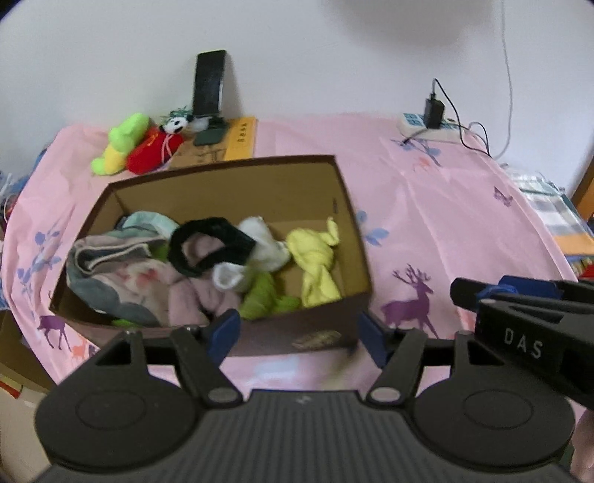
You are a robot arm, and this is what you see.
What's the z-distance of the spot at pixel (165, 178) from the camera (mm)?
318 mm
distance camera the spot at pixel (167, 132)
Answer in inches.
20.7 in
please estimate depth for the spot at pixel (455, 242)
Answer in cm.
36.4 cm
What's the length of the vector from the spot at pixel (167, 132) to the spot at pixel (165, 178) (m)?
0.296 m
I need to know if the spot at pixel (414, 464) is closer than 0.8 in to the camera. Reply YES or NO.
NO
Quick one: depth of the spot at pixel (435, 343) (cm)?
8.6 cm
